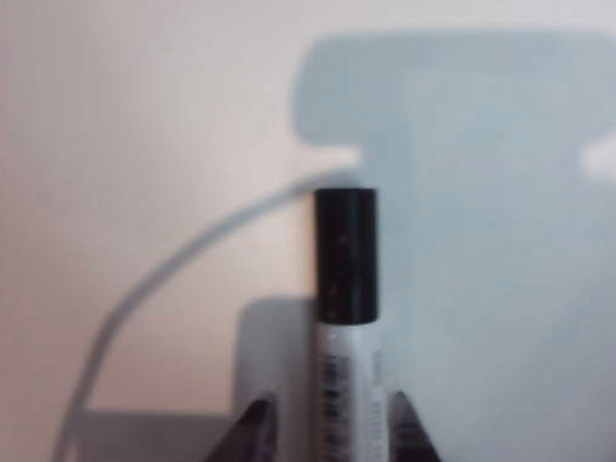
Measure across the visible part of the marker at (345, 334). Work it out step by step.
Physical size ≈ 1.4 cm
Endpoints: (317, 334), (378, 334)
Size in the image = 378 − 317 = 61 px
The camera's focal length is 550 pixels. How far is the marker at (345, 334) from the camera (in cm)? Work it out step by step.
Distance from the camera = focal length × physical size / size in the image = 550 × 1.4 / 61 = 12.6 cm
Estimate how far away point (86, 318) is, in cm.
13.8
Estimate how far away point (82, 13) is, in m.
0.138
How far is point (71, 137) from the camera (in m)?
0.138
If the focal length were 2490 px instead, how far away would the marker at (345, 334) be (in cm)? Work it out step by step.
Distance from the camera = focal length × physical size / size in the image = 2490 × 1.4 / 61 = 57.1 cm
